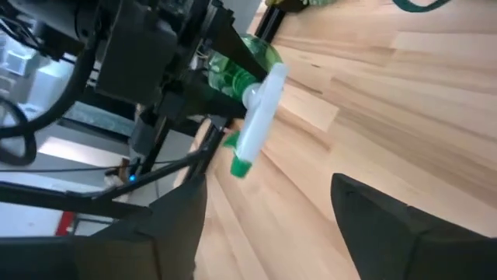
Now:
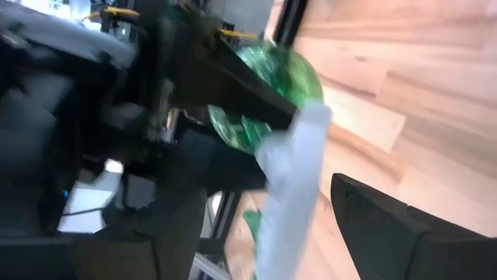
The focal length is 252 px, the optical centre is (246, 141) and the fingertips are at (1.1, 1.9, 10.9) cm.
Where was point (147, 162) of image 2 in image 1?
[180, 87]
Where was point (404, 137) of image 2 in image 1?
[337, 121]
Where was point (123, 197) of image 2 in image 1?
[158, 106]
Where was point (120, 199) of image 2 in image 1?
[157, 107]
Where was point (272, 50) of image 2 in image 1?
[256, 40]
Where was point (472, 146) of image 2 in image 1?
[376, 128]
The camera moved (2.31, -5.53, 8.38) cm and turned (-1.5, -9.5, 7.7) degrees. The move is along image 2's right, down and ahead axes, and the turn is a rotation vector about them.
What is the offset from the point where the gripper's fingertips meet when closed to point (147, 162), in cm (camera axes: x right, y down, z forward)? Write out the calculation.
Same point in image 1: (180, 87)
Lens distortion: small
Without the rotation = (180, 87) rotated by (1.5, 9.5, -7.7) degrees = (216, 88)
Shift in y = 88 - 162 = -74 px
Pixels from centre = 88 - 141 = -53 px
Depth = (focal length * move down - pixels from centre * move ahead) / shift = (252 * (-5.53) - (-53) * 8.38) / (-74) = (-1393.56 - (-444.14)) / (-74) = -949.42 / (-74) = 12.8 cm
Right of the camera = (x - centre x) * depth / focal length = (147 - 246) * 12.8 / 252 = -5.0 cm
Down from the camera = (y - centre y) * depth / focal length = (162 - 141) * 12.8 / 252 = 1.1 cm
Offset = (right, down, depth) - fingertips = (-5.0, 1.1, 12.8) - (1.1, 1.9, 10.9) = (-6.1, -0.8, 1.9) cm
Between the fingers? no
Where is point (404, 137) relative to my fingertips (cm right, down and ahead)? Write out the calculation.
Same point in image 1: (337, 121)
Lens distortion: small
Without the rotation = (337, 121) rotated by (1.5, 9.5, -7.7) degrees = (384, 97)
Shift in y = 97 - 137 = -40 px
Pixels from centre = 97 - 141 = -44 px
Depth = (focal length * move down - pixels from centre * move ahead) / shift = (252 * (-5.53) - (-44) * 8.38) / (-40) = (-1393.56 - (-368.72)) / (-40) = -1024.84 / (-40) = 25.6 cm
Right of the camera ~ 16.4 cm
Down from the camera ~ -0.5 cm
Offset = (right, down, depth) - fingertips = (16.4, -0.5, 25.6) - (1.1, 1.9, 10.9) = (15.3, -2.4, 14.7) cm
Between the fingers? no
